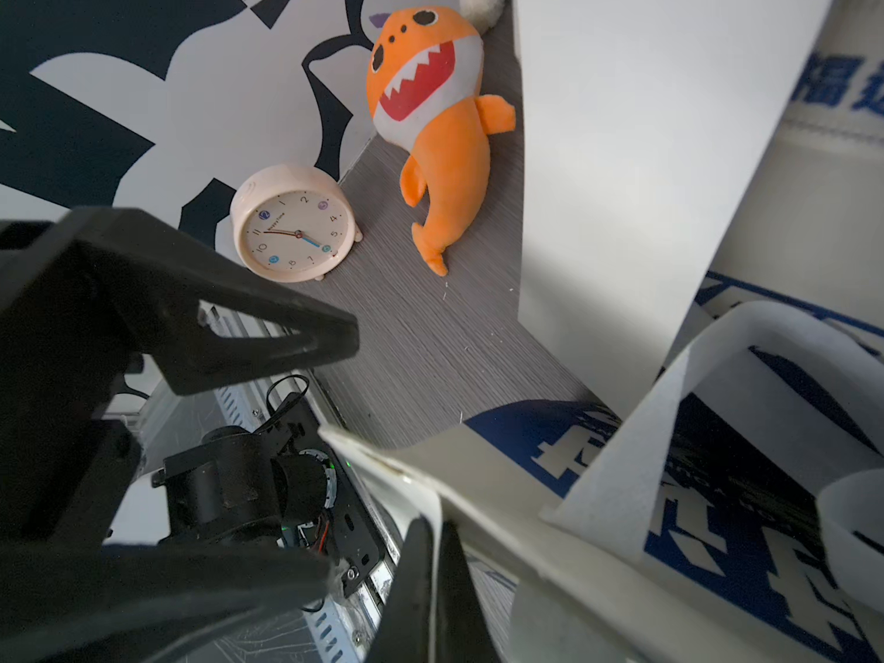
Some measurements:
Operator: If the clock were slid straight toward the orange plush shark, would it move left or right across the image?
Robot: right
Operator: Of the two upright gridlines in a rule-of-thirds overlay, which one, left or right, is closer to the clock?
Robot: left
